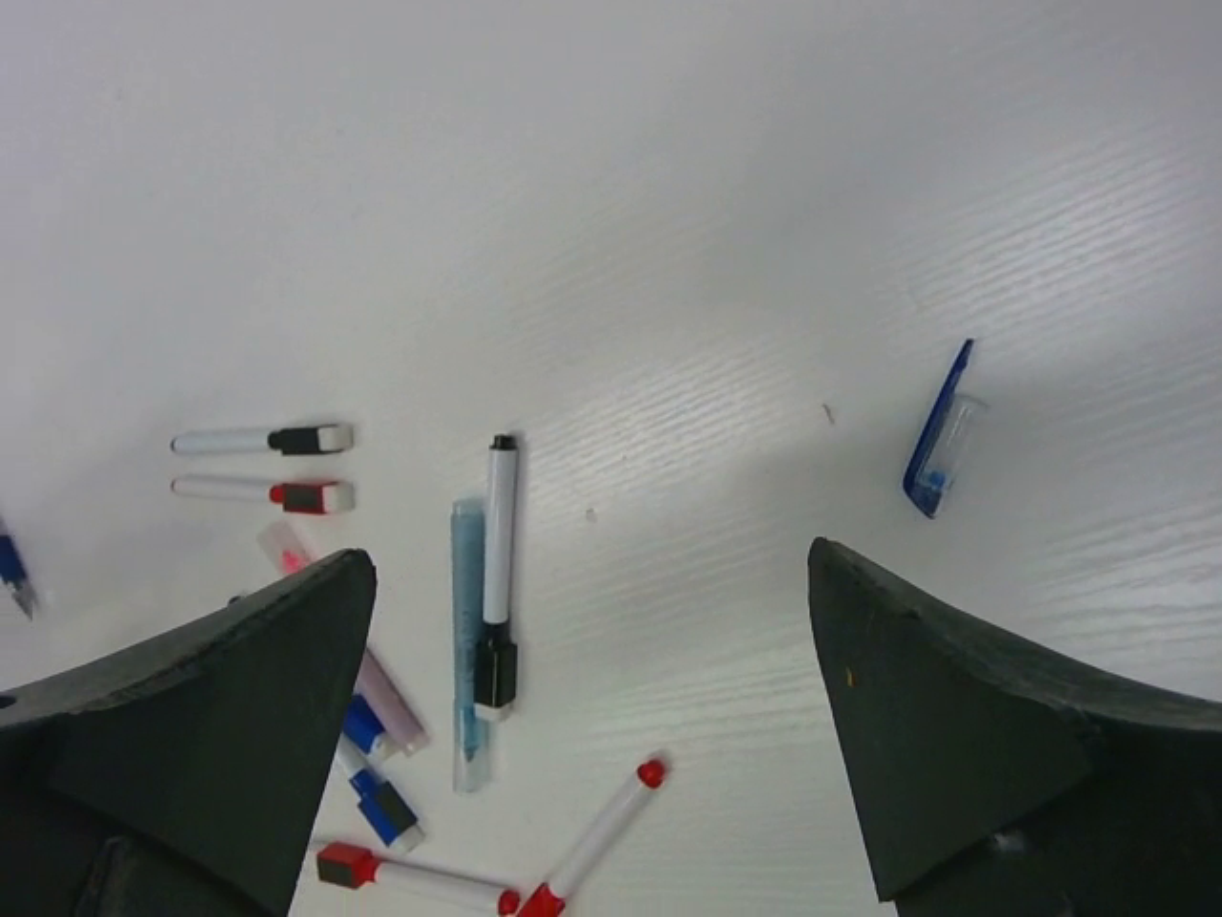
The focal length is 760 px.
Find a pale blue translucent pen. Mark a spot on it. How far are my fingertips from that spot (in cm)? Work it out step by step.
Where the fingertips would meet: pixel (587, 561), depth ≈ 14.9 cm
Pale blue translucent pen: pixel (472, 765), depth ≈ 30.1 cm
Forward = object depth − fingertip depth = 30.1 − 14.9 = 15.2 cm
Right of the fingertips ≈ -5.2 cm
Down from the fingertips ≈ 10.2 cm
Total distance = √(forward² + right² + down²) = √(15.2² + (-5.2)² + 10.2²) = 19.0 cm
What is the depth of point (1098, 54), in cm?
19.0
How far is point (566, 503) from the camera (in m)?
0.273
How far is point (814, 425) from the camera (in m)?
0.232
